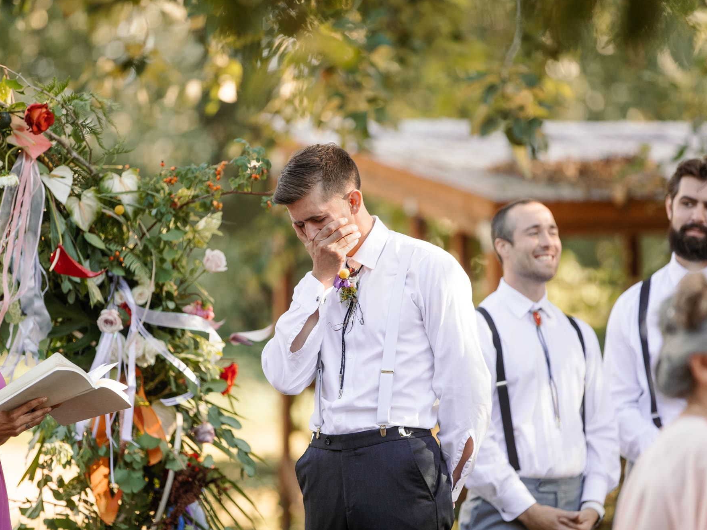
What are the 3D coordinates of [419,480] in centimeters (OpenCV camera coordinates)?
(21, 68, 517)

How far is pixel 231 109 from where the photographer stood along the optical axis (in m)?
28.7

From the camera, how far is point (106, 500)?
6.71 metres

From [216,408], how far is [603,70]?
20.1 metres

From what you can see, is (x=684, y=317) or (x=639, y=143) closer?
(x=684, y=317)

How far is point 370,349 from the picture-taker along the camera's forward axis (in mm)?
5434

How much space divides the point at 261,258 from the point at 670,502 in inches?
755

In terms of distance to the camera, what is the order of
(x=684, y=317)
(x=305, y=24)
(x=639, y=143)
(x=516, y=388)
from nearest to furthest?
(x=684, y=317) → (x=305, y=24) → (x=516, y=388) → (x=639, y=143)

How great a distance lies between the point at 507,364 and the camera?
22.3ft

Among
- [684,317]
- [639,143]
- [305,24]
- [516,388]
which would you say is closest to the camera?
[684,317]

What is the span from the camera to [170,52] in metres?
32.1

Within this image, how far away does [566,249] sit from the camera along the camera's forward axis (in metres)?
32.8

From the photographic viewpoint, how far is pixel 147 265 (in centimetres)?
697

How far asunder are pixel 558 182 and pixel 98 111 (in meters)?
7.57

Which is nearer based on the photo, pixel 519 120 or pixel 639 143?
pixel 519 120

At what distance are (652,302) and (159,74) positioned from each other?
24.3 feet

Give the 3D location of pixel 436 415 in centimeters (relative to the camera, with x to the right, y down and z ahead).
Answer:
(29, 52, 567)

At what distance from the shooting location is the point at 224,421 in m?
7.18

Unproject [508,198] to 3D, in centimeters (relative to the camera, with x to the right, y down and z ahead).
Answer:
(119, -51, 1254)

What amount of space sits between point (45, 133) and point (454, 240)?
463 inches

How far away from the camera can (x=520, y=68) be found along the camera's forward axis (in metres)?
11.4

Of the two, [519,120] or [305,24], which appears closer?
[305,24]

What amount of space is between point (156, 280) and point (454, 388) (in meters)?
1.97
